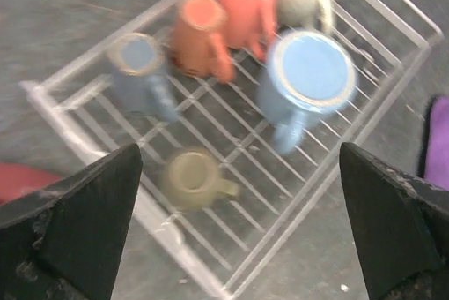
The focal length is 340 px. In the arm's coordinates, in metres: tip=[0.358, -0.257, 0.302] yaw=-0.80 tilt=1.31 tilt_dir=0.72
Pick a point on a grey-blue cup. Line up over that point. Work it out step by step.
Grey-blue cup: at (140, 71)
Where the gripper would land: (191, 222)
Error right in the picture ≈ -0.064 m
Error up in the picture ≈ 0.119 m
Picture right, in the arm's axes = (cos(yaw), sin(yaw)) = (cos(-0.80), sin(-0.80)) = (0.697, -0.717)
Picture up, in the arm's axes = (-sin(yaw), cos(yaw)) = (0.717, 0.697)
Move = error right × picture right + error up × picture up = -0.064 × (0.697, -0.717) + 0.119 × (0.717, 0.697) = (0.041, 0.129) m
Goal = tip + move = (0.358, -0.257) + (0.041, 0.129) = (0.399, -0.128) m
Length of the move = √(0.041² + 0.129²) = 0.135 m
Lined up before moving (within 0.02 m)? 0.135 ≥ 0.02, so no
